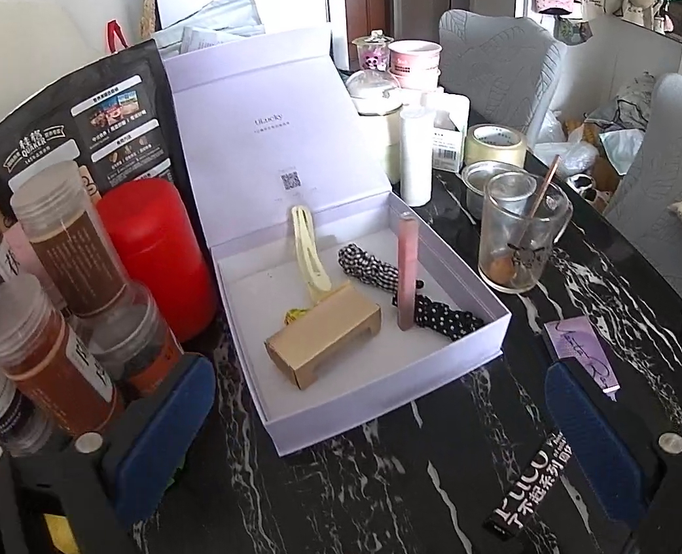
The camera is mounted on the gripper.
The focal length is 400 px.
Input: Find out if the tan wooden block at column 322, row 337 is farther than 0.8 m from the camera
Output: nope
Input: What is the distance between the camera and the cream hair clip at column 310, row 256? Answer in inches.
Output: The range from the camera to the cream hair clip at column 310, row 256 is 17.0 in.
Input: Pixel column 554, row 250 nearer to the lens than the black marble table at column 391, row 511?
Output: nope
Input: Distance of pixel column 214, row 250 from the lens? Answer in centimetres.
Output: The camera sees pixel column 214, row 250 at a depth of 42.1 cm.
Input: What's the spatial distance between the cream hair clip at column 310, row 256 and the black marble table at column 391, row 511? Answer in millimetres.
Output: The cream hair clip at column 310, row 256 and the black marble table at column 391, row 511 are 268 mm apart.
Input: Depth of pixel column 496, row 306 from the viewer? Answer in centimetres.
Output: In this image, the depth of pixel column 496, row 306 is roughly 33.7 cm.
